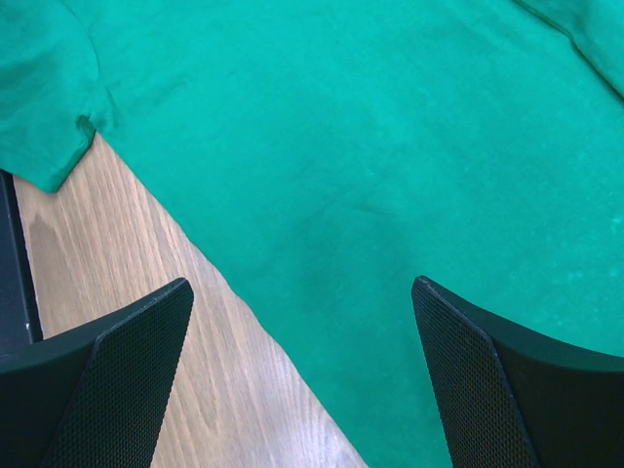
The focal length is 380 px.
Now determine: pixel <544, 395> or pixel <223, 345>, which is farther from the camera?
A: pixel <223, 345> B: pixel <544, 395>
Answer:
A
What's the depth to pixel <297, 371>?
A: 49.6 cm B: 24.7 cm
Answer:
B
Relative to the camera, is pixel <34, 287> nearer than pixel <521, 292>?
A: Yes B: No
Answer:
B
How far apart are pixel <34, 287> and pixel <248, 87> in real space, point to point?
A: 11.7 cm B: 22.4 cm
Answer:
B
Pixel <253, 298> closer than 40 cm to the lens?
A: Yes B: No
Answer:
A
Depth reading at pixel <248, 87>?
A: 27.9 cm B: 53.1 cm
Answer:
A
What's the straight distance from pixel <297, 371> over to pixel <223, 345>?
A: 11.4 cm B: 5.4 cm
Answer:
B
